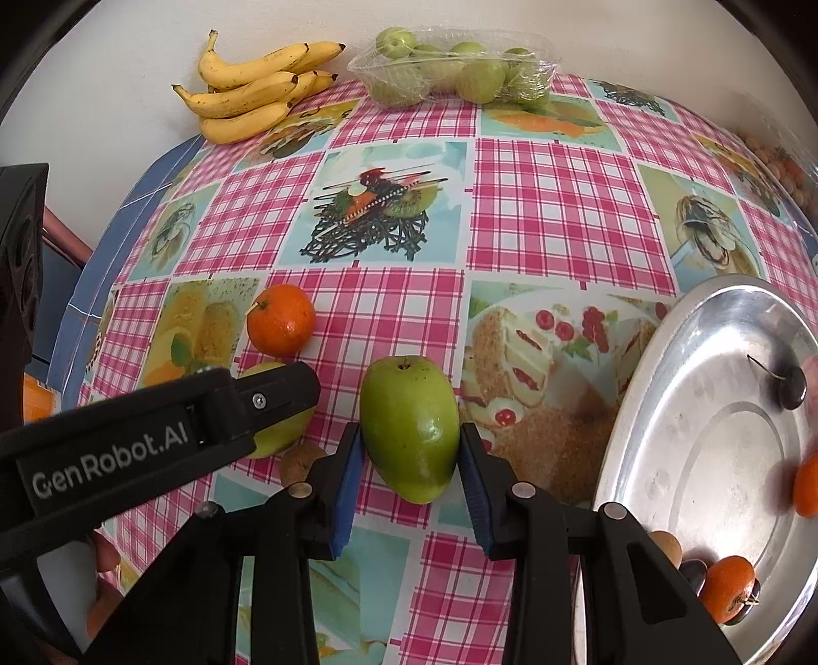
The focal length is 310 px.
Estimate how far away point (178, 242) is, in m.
0.24
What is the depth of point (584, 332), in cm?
13.2
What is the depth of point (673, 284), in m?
0.13
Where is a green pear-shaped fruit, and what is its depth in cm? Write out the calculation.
Location: (410, 421)
Endpoints: (362, 429), (459, 429)
Size in pixels = 459 - 362 = 97 px
Actual size ≈ 3.5 cm
Distance from the camera = focal length * actual size / size in pixels = 310 * 3.5 / 97 = 11.2 cm
